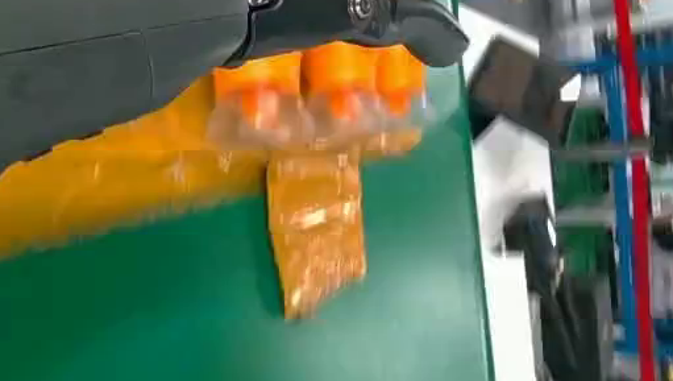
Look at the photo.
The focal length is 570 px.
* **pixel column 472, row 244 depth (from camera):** 74 centimetres
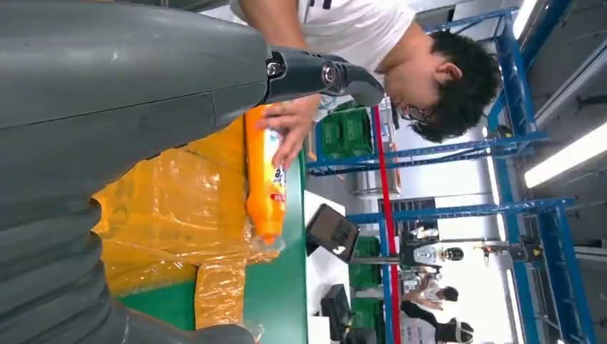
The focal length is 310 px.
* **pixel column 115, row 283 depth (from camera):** 33 centimetres
